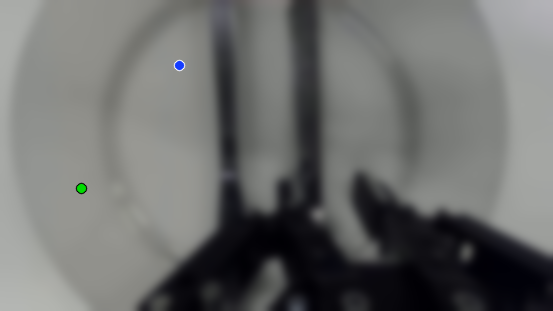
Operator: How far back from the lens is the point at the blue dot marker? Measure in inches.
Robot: 6.7 in.
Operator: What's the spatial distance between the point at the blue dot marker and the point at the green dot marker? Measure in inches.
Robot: The distance is about 3.5 in.
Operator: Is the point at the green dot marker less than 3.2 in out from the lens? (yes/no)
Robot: No
